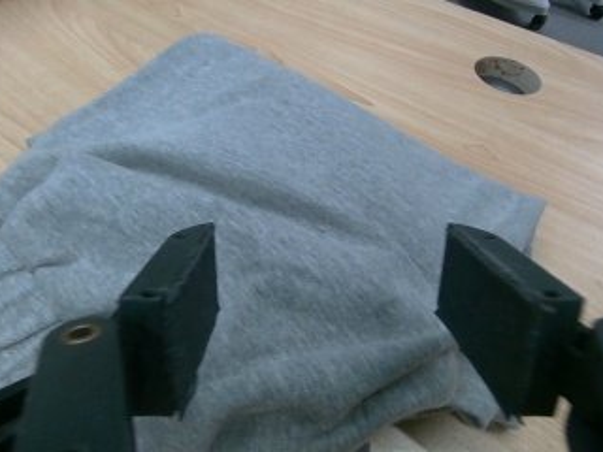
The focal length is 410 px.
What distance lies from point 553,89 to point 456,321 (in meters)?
0.285

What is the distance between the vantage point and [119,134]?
0.665 ft

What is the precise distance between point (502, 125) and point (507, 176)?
4.9cm

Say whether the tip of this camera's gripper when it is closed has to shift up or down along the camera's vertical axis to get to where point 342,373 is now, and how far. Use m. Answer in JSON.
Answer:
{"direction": "down", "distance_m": 0.033}

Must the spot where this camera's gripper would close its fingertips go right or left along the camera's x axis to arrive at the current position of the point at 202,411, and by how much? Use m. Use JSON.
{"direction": "left", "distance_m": 0.033}

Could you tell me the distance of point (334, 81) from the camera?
28.2 cm

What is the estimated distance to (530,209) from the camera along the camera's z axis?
0.612 feet

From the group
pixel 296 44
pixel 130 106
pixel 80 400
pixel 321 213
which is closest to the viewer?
pixel 80 400

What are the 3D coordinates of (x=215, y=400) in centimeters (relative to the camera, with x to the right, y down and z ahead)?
(-2.3, 4.6, 10.8)

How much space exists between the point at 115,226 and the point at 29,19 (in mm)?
262

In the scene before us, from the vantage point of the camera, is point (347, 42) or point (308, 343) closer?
point (308, 343)

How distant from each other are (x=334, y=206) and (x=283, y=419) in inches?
3.11

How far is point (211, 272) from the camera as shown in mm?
91

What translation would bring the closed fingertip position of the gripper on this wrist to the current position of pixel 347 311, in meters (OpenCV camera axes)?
(0.007, 0.019, 0.010)

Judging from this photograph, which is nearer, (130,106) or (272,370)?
(272,370)

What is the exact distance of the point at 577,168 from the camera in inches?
9.87

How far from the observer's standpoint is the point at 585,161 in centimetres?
25.6

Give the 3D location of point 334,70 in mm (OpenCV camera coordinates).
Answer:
(23, -110, 290)

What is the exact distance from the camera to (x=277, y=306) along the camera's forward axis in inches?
4.76

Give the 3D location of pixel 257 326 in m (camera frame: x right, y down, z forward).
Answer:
(-0.013, 0.029, 0.118)

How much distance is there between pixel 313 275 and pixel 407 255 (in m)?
0.040

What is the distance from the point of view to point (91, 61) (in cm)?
27.1

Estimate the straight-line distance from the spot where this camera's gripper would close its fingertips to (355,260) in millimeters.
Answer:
22

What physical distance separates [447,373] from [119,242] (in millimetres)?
109

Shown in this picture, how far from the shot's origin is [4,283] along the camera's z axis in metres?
0.124

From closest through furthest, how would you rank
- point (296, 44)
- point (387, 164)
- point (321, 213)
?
1. point (321, 213)
2. point (387, 164)
3. point (296, 44)

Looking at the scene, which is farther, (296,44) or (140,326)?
(296,44)
